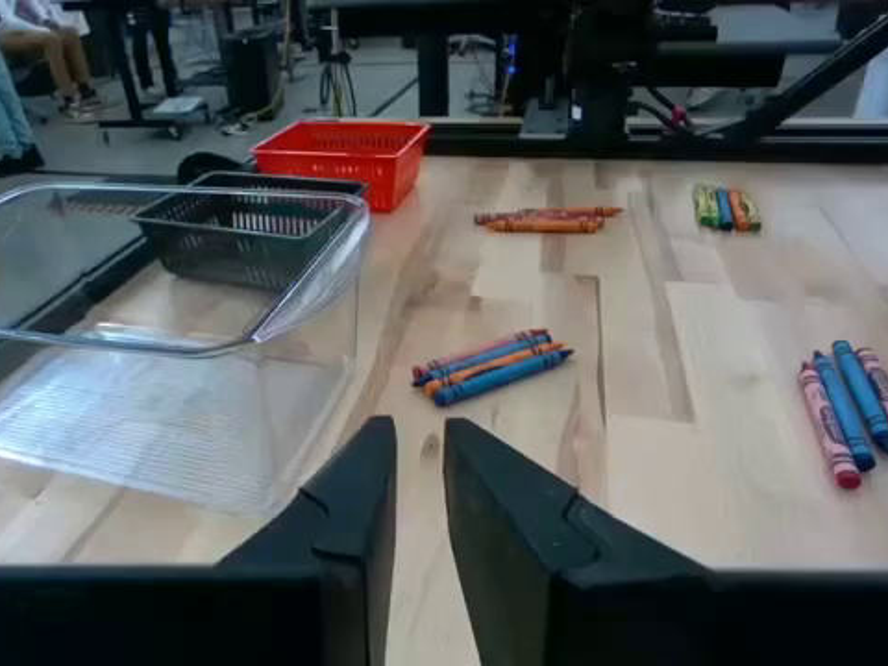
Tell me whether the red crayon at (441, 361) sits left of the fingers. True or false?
false

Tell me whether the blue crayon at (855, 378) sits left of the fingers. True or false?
false

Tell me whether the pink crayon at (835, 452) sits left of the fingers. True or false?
false

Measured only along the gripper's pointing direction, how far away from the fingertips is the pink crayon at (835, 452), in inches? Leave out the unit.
5.6

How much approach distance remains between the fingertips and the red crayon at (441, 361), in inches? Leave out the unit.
9.0

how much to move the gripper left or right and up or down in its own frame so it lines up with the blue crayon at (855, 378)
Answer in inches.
9.7 right, 2.8 down

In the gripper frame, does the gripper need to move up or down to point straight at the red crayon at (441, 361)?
down

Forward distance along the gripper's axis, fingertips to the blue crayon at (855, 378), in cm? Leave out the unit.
19.0

